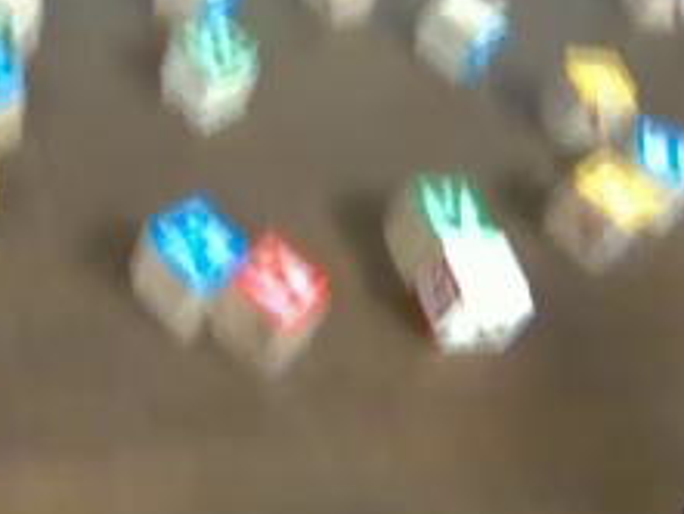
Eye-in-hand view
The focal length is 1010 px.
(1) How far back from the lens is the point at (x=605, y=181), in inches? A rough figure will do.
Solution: About 19 inches.
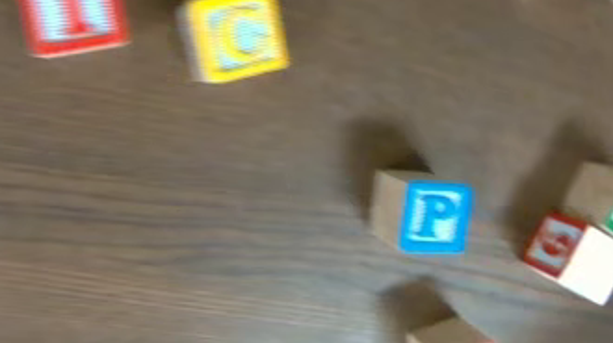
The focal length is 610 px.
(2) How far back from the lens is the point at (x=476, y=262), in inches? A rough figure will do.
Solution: About 12 inches.
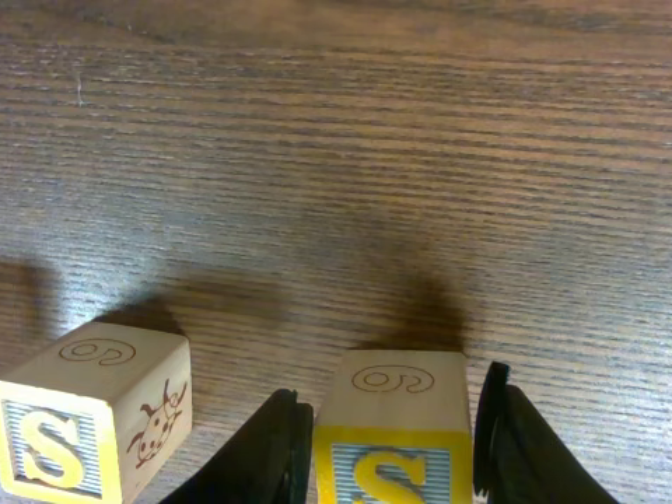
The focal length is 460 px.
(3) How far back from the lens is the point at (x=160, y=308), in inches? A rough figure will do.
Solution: About 5 inches.
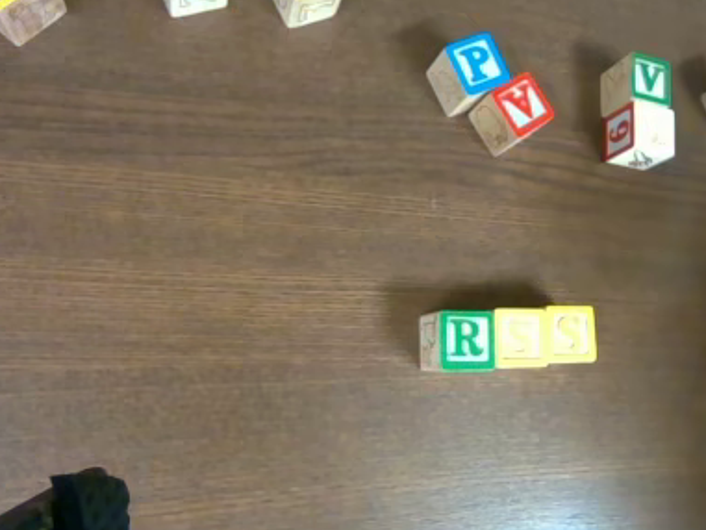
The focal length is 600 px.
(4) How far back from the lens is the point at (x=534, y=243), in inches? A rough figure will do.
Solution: About 14 inches.
